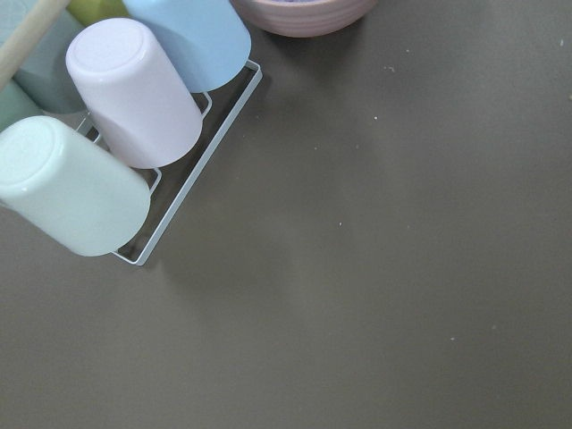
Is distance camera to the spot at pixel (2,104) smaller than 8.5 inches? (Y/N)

N

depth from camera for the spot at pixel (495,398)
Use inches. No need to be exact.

about 13 inches

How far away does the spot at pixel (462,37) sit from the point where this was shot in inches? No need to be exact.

about 16 inches

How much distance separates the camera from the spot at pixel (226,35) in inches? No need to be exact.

about 12 inches

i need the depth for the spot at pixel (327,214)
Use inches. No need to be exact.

about 15 inches

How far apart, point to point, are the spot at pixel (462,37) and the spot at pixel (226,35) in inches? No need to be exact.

about 10 inches

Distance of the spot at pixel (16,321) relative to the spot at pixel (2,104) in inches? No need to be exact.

about 8 inches

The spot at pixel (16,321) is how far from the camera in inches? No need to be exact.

about 15 inches

